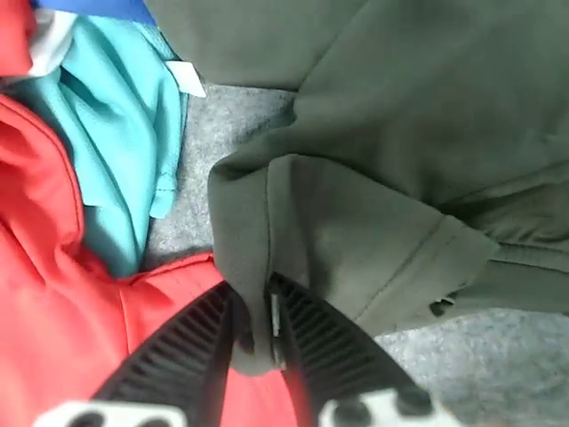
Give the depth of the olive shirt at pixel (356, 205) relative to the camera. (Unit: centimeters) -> ~14.6 centimetres
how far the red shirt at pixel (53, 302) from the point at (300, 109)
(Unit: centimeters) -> ~12.1 centimetres
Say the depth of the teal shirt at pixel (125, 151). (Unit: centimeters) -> ~14.8 centimetres
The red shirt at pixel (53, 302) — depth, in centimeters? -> ~15.9 centimetres
